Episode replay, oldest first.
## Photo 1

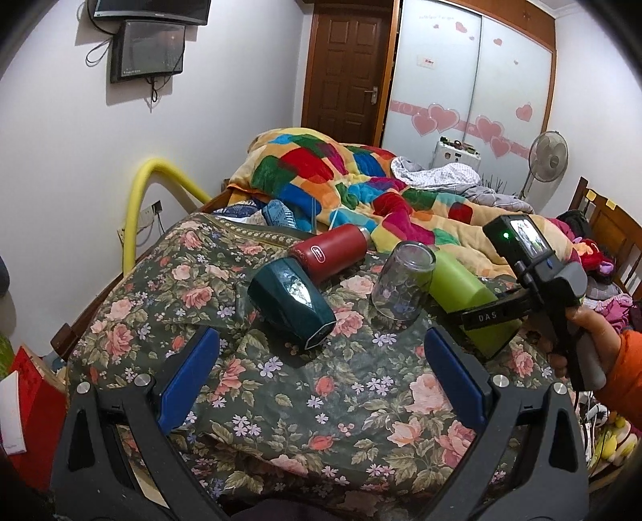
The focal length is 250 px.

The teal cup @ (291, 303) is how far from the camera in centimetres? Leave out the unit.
24.2
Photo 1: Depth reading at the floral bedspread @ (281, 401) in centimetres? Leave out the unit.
21.5
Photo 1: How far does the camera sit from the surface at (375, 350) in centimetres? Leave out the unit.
26.8
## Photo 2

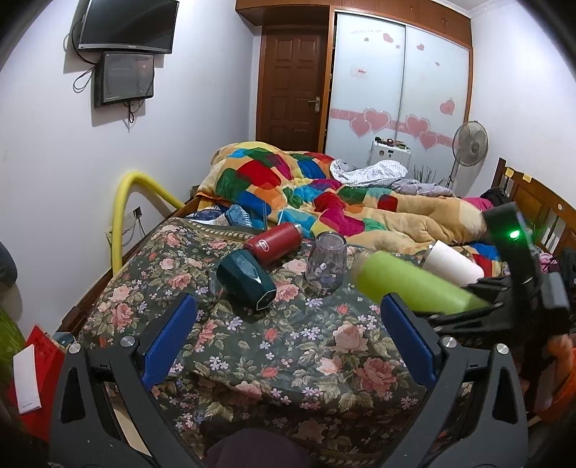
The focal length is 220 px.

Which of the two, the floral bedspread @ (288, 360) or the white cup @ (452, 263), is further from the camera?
white cup
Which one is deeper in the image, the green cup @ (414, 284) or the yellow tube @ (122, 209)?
yellow tube
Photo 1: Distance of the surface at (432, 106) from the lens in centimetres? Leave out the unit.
164.2
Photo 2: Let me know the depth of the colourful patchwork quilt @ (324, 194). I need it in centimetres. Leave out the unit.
84.0
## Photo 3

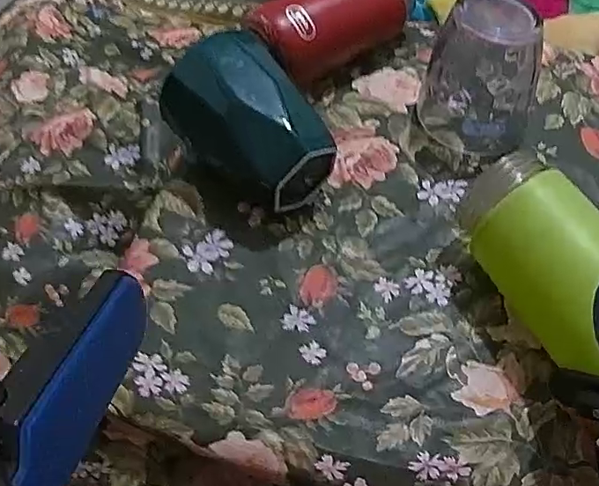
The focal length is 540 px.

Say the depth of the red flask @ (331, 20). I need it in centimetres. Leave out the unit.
32.3
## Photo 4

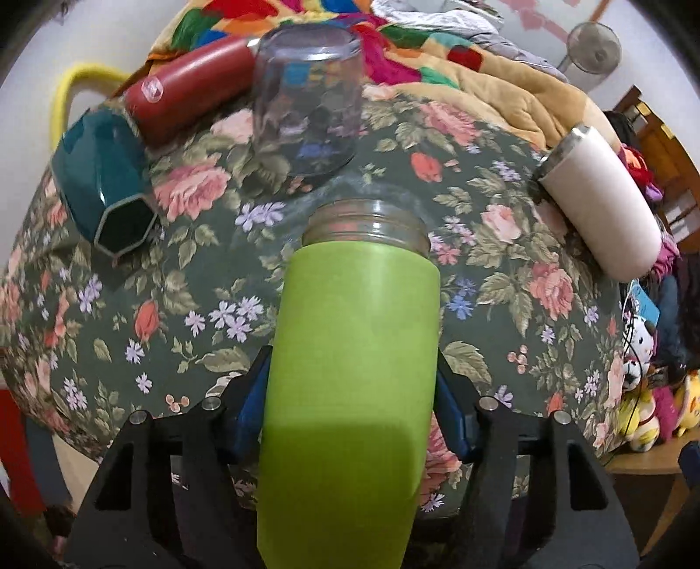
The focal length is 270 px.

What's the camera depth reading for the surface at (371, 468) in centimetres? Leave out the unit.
6.5
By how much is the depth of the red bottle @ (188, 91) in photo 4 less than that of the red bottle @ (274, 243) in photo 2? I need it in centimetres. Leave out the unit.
28.0
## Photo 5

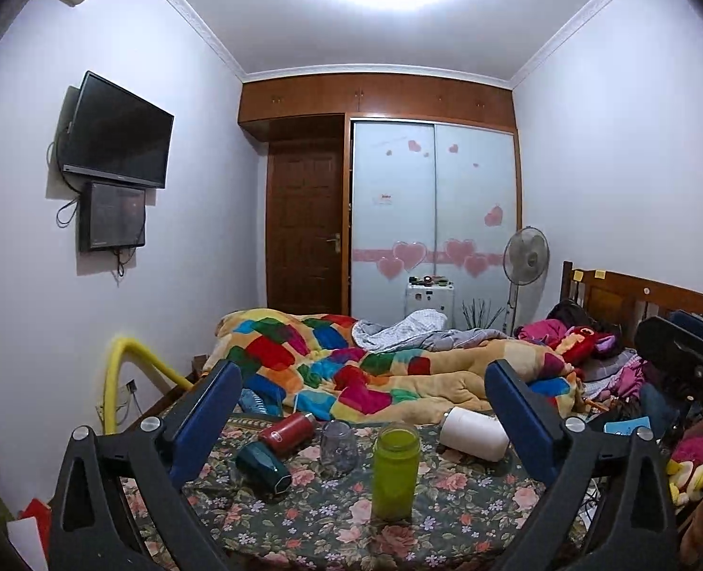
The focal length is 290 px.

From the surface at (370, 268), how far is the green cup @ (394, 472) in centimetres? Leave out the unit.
216.4
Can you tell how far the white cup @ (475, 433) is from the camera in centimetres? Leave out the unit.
45.2
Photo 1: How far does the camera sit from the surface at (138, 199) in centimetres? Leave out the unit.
89.1
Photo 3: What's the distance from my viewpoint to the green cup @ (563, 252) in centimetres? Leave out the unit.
21.8
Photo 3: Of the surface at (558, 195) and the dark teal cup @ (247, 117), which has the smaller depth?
surface at (558, 195)
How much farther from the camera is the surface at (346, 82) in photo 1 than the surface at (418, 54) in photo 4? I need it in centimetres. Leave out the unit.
177.5
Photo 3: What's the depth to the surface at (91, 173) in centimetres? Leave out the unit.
36.4
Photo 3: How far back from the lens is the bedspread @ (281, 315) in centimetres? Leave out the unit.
27.0
